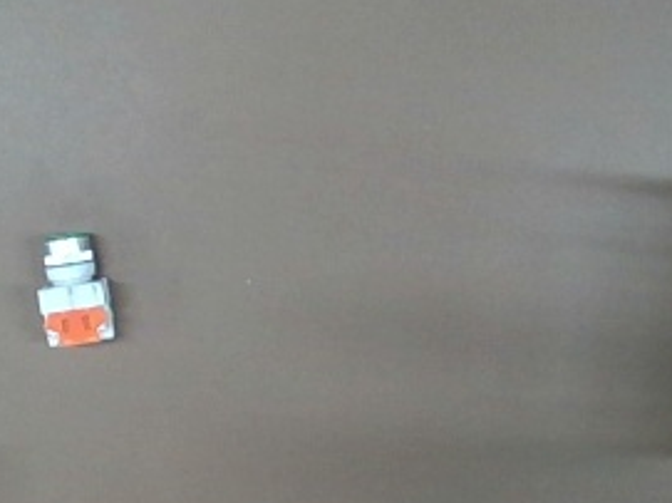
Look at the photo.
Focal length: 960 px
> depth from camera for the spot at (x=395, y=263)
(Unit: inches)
22.9 in
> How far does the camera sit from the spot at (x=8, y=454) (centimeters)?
56.1 cm
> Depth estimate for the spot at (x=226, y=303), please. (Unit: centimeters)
57.1 cm
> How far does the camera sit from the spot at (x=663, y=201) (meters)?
0.600 m
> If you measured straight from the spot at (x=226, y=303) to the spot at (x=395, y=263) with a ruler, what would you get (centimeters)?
10.4 cm
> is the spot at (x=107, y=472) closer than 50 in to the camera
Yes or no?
yes
